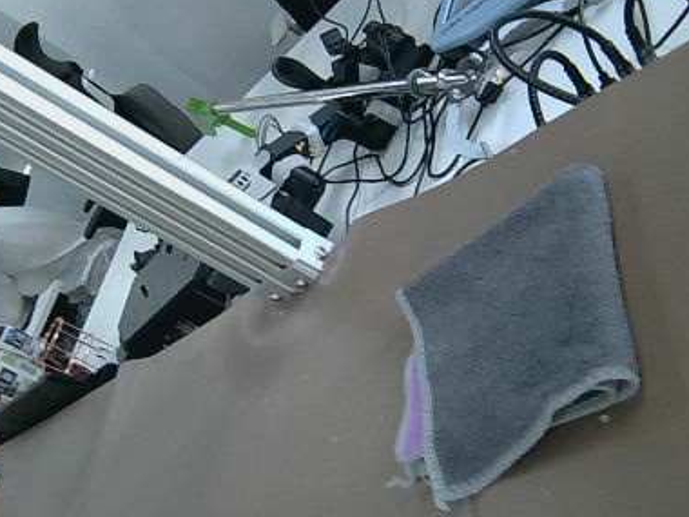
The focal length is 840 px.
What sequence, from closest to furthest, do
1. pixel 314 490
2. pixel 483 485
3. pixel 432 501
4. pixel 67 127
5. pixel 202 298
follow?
1. pixel 483 485
2. pixel 432 501
3. pixel 314 490
4. pixel 67 127
5. pixel 202 298

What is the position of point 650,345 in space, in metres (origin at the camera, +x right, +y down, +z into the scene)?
(0.114, 0.033, 0.326)

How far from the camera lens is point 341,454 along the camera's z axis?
464 mm

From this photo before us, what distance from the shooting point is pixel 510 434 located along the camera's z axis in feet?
1.14

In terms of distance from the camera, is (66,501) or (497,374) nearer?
(497,374)

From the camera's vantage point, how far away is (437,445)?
38.2 cm

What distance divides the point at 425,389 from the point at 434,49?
483mm

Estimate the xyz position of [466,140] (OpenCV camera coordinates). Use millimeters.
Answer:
(98, -95, 691)

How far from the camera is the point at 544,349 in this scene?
35.4 centimetres

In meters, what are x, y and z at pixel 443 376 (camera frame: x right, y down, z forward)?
(0.046, 0.056, 0.403)

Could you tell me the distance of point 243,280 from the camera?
0.61 meters

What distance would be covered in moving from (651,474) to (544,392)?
2.08 inches

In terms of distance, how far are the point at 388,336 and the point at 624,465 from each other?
19.0 centimetres

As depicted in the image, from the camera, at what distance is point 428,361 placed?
41.8cm

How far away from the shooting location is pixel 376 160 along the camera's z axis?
0.89 m

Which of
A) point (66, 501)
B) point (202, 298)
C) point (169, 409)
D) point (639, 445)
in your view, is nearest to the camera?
point (639, 445)

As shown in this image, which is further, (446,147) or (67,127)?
(446,147)

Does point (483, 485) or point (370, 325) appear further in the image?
point (370, 325)

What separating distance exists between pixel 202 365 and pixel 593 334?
1.462 feet

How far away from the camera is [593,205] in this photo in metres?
0.38

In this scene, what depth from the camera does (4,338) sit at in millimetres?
1349

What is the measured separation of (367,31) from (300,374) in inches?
18.61

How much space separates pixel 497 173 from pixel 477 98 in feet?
0.94
